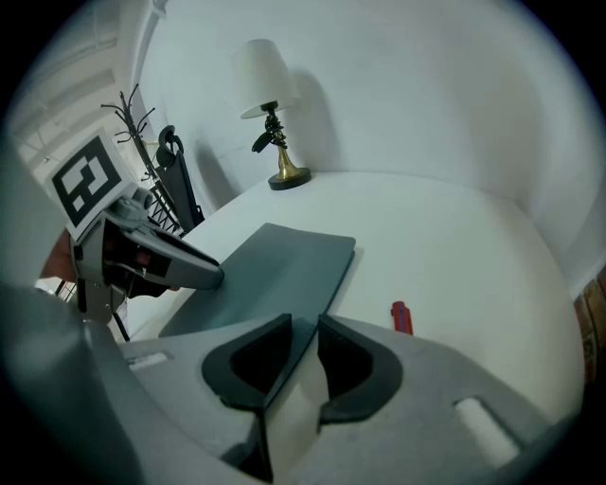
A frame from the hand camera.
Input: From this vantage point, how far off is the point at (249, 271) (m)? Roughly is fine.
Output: 0.16 m
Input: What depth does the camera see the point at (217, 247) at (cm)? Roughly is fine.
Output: 25 cm
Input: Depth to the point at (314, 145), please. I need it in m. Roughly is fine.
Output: 0.39 m
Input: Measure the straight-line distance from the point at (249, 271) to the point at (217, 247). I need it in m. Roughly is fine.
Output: 0.14 m
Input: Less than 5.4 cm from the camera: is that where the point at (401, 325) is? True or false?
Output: false
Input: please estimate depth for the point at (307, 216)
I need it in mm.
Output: 256 mm
